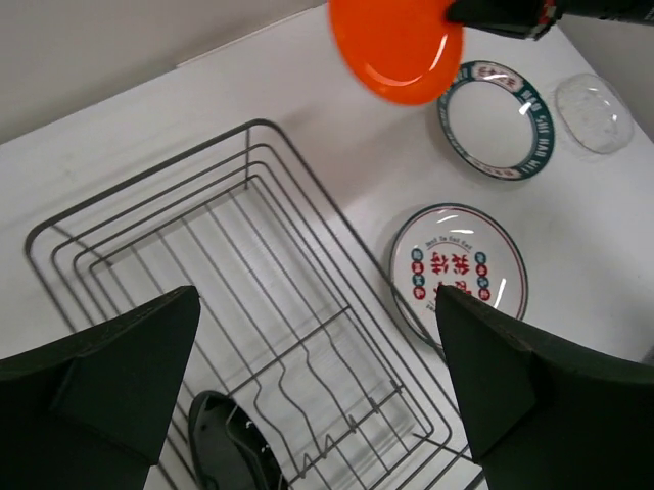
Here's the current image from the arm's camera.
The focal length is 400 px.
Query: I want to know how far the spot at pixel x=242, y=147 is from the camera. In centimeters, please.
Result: About 50.3 centimeters from the camera.
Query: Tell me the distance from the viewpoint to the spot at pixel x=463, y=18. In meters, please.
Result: Somewhere near 0.371 meters.
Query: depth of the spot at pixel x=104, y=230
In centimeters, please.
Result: About 43.8 centimeters from the camera.
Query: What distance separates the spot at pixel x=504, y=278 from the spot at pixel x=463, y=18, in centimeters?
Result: Estimated: 32.4 centimeters.
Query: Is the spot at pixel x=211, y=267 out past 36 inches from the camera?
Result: nope
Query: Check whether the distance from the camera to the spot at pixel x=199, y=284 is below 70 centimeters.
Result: yep
